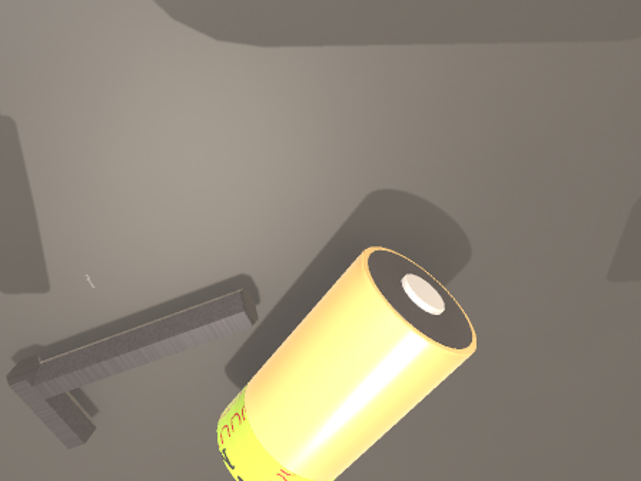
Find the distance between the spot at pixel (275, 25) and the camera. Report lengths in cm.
9.8 centimeters

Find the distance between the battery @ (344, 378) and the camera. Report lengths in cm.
10.8 centimeters

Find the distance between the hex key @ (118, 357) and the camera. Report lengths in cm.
12.2 centimeters

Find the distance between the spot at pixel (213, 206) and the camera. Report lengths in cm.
11.4 centimeters

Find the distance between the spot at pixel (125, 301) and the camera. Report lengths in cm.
12.4 centimeters

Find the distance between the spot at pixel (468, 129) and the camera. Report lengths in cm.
11.1 centimeters

